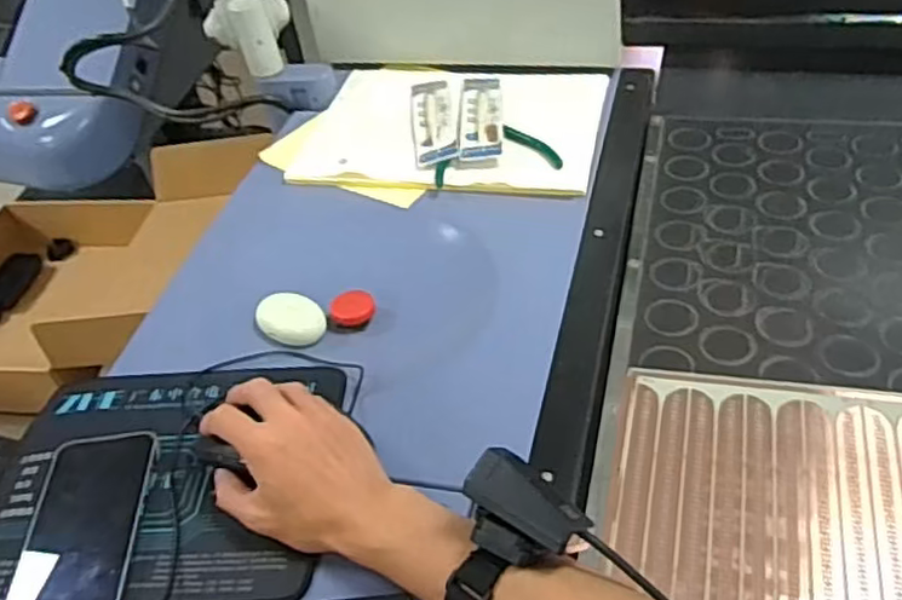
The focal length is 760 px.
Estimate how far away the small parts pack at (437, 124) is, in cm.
82.4
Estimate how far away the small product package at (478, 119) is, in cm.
82.0
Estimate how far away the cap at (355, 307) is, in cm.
68.2
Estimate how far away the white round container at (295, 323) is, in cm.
67.6
